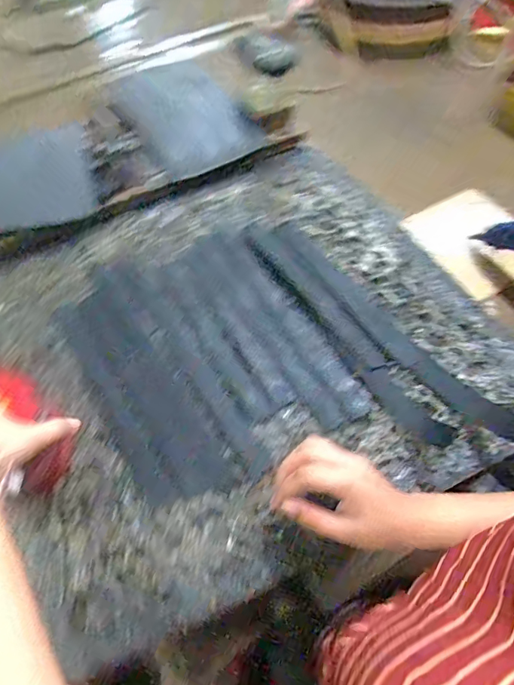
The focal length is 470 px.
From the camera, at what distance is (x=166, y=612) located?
36.3 centimetres

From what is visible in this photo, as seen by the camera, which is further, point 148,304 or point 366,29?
point 366,29

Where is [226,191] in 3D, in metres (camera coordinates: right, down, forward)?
(-0.045, -0.205, 0.683)

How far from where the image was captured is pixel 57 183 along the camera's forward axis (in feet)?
2.120

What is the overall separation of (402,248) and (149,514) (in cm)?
44.3

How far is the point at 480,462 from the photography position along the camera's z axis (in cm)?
44.4

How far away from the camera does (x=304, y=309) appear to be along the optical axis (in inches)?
21.67

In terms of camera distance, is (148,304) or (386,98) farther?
(386,98)

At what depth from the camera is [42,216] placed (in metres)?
0.632

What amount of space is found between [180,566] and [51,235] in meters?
0.454

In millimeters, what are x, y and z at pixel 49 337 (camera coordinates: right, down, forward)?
(-243, -4, 538)

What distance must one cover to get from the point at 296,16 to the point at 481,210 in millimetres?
567

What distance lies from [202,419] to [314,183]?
15.22 inches

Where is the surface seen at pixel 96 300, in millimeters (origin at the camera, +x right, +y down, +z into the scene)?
(-197, -48, 570)

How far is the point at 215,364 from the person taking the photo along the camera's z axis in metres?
0.512

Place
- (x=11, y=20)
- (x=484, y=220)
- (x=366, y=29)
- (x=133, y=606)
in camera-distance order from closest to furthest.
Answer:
(x=133, y=606) → (x=484, y=220) → (x=366, y=29) → (x=11, y=20)

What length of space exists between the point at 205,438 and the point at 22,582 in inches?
8.86

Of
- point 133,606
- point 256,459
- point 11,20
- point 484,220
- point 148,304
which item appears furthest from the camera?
point 11,20

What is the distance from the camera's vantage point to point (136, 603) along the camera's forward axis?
14.35 inches

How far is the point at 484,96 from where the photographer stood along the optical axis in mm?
822

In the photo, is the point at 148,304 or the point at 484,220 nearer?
the point at 148,304

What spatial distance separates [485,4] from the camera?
927 millimetres

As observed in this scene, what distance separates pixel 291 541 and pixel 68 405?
0.263m
